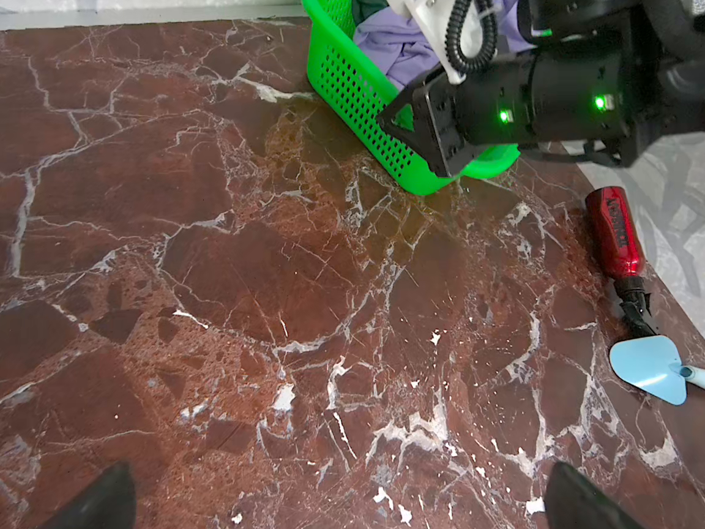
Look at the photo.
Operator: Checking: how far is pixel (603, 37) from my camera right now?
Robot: Around 22.7 centimetres.
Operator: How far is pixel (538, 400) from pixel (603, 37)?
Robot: It's about 31.3 centimetres.
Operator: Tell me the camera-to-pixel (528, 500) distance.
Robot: 37.0 centimetres or so.
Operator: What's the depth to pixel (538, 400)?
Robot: Around 42.0 centimetres.
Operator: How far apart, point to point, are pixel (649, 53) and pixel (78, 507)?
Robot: My estimate is 29.4 centimetres.
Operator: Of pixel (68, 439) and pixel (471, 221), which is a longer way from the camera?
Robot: Pixel (471, 221), I'd say.
